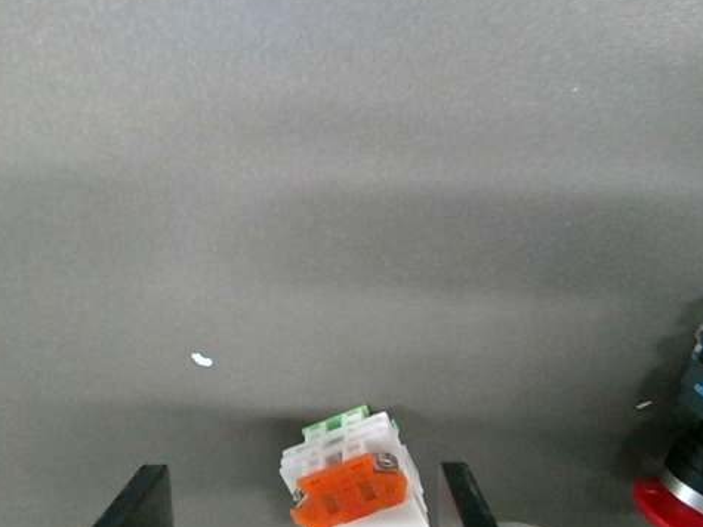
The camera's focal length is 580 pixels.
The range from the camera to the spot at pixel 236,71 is 162 millimeters.
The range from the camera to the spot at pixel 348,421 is 185 millimeters.
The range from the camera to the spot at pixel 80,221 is 173 millimeters.
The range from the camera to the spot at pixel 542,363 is 187 millimeters.
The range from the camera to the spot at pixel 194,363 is 185 millimeters.
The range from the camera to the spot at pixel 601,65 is 163 millimeters.
